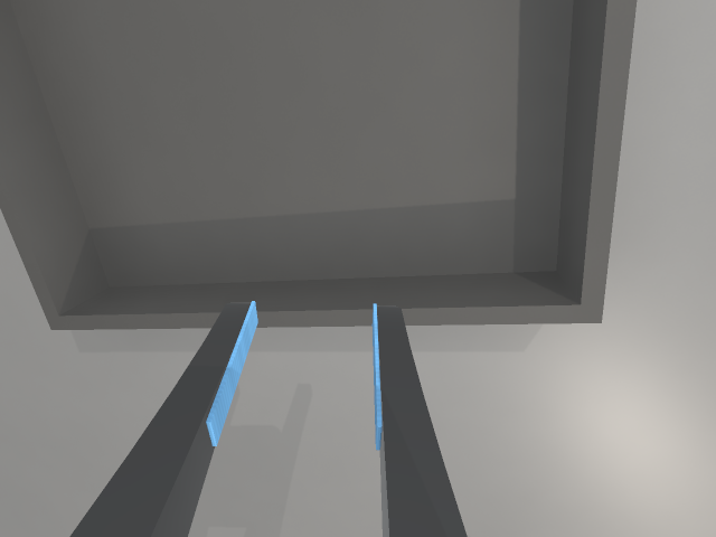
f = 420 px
<question>the tray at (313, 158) less than 24 cm from the end effector fingertips
Yes or no?</question>
<answer>Yes</answer>
<question>How far forward along the gripper's pointing direction does the surface at (229, 256) sit relative to the gripper's fingertips in cm? Digits only.</question>
<answer>9.3</answer>
<question>What's the approach distance from the fingertips to the surface at (319, 224) in cm? Digits only.</question>
<answer>9.0</answer>
<question>Looking at the image, is the surface at (229, 256) situated on the gripper's left or right?</question>
<answer>left</answer>
<question>Work out how far the gripper fingertips are from the surface at (589, 172). Report lengths in cm. Digits only.</question>
<answer>10.0</answer>
<question>Is the robot's tool lined up with the surface at (319, 224), allowing 4.5 cm of error? Yes or no?</question>
<answer>Yes</answer>
